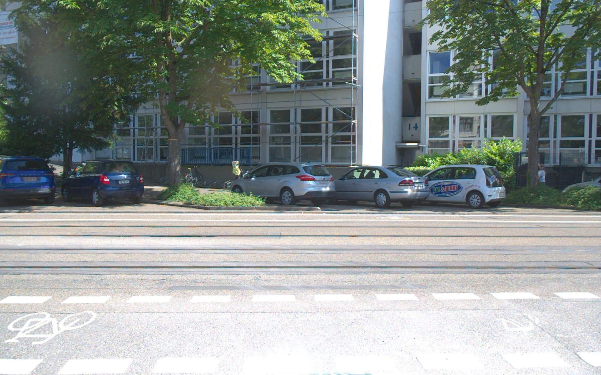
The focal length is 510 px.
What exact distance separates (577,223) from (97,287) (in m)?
11.6

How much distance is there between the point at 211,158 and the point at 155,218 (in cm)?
1471

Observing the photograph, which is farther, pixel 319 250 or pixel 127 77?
pixel 127 77

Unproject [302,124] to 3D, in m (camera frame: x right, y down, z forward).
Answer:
(-0.16, -3.02, 26.74)

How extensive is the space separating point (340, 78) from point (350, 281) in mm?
20672

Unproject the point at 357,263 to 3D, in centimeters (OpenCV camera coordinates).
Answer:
(79, 114, 763)

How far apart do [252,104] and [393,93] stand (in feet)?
29.8

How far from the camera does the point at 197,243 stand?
930cm

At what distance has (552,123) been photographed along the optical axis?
29.6 metres

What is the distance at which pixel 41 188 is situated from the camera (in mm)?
16800

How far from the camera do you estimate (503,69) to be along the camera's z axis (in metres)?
21.2

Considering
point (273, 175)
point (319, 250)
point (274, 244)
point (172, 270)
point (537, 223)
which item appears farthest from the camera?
point (273, 175)

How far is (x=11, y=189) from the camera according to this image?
1612cm

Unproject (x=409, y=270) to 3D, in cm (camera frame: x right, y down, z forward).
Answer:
(145, 115, 702)

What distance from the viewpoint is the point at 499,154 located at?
24419 mm

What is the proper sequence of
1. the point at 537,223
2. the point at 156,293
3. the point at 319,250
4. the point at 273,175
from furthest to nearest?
the point at 273,175, the point at 537,223, the point at 319,250, the point at 156,293

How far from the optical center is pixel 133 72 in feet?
66.9

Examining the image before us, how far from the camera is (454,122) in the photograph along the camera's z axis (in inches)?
1397

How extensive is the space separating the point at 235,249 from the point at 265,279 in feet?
7.37

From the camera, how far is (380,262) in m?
7.60

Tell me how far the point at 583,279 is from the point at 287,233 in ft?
18.5

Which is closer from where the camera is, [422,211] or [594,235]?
[594,235]

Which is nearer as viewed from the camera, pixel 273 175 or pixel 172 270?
pixel 172 270
